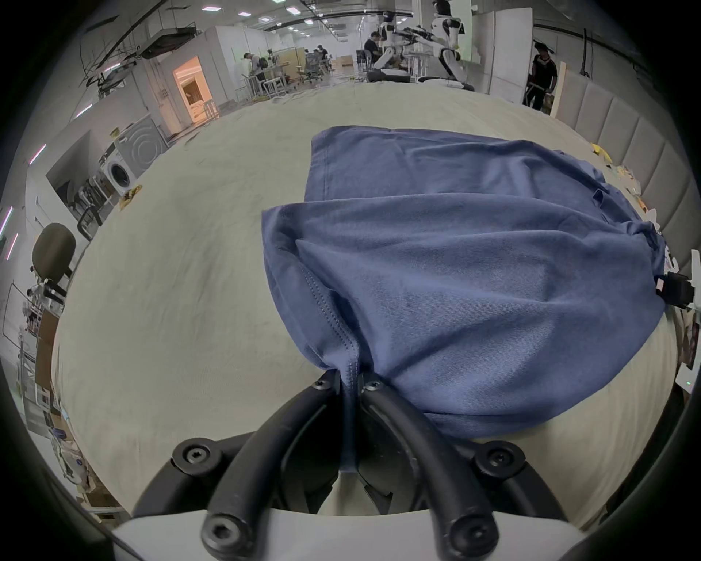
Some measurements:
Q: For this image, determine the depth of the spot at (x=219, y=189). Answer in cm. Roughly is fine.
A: It's roughly 20 centimeters from the lens.
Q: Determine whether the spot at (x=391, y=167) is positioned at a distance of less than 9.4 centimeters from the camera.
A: nope
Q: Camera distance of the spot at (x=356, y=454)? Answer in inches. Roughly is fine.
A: Roughly 3 inches from the viewpoint.
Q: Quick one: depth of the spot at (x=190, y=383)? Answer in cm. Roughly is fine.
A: Somewhere near 9 centimeters.
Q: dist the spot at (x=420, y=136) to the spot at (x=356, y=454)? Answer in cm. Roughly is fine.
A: That's roughly 29 centimeters.
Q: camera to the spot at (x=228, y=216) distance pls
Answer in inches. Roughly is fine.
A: Depth: 6 inches.
